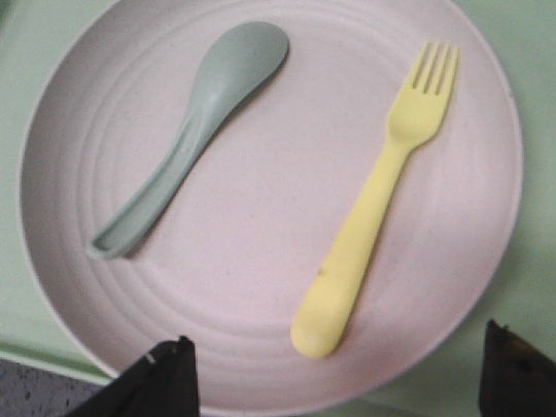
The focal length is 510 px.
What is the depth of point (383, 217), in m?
0.24
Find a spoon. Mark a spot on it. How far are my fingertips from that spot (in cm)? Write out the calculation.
Where the fingertips would meet: at (339, 374), depth: about 11.7 cm
Spoon: at (248, 54), depth: about 25.5 cm
Ahead = object depth - fingertip depth = 25.5 - 11.7 = 13.8 cm
Right of the fingertips: about -4.2 cm
Down from the fingertips: about -12.2 cm
Distance = sqrt(ahead^2 + right^2 + down^2) = sqrt(13.8^2 + (-4.2)^2 + (-12.2)^2) = 18.9 cm
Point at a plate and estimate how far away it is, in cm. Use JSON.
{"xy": [220, 275], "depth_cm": 24.0}
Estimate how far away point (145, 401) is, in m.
0.09
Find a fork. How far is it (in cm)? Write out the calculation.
Location: (417, 112)
Edge pixels: (304, 354), (448, 45)
Apparent span = sqrt((448 - 304)^2 + (354 - 45)^2) = 341 px
True span: about 16.4 cm
Distance from the camera = focal length * true span / apparent span = 510 * 16.4 / 341 = 24.5 cm
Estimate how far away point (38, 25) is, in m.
0.30
